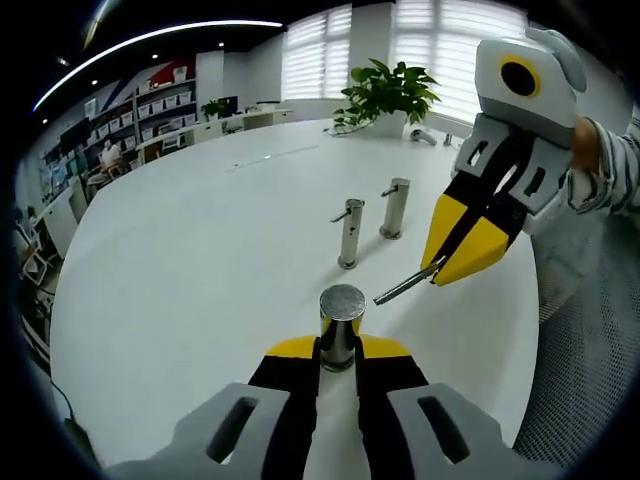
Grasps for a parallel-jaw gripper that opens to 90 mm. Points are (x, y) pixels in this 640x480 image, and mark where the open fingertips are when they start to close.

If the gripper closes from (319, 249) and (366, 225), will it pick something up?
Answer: Yes

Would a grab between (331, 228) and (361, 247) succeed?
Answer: Yes

